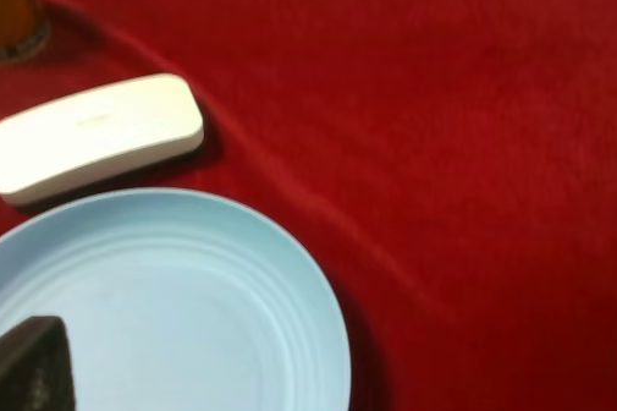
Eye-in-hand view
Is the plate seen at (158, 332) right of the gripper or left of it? Left.
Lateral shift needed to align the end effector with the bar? Left 13.6 cm.
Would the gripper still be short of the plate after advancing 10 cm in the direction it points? Yes.
